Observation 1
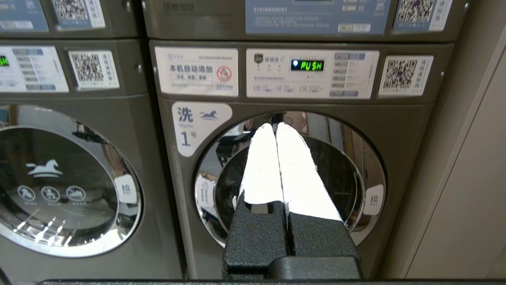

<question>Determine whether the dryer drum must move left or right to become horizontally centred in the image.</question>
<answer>left</answer>
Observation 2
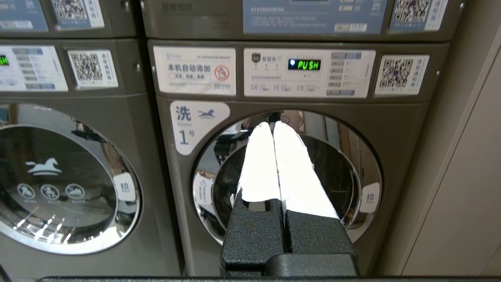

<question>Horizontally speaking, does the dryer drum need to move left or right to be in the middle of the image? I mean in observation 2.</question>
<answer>left</answer>
